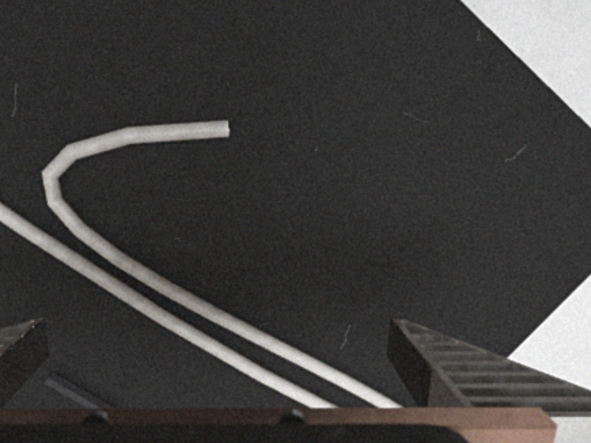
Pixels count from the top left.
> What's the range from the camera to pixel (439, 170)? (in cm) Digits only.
17.5
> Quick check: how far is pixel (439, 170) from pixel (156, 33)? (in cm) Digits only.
11.7
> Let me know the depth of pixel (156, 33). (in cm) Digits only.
15.1
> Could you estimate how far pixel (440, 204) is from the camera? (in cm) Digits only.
17.8
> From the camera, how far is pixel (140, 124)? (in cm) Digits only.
15.6
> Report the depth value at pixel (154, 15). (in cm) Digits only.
15.0
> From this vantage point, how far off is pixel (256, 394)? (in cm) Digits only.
18.5
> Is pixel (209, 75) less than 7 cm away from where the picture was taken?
no
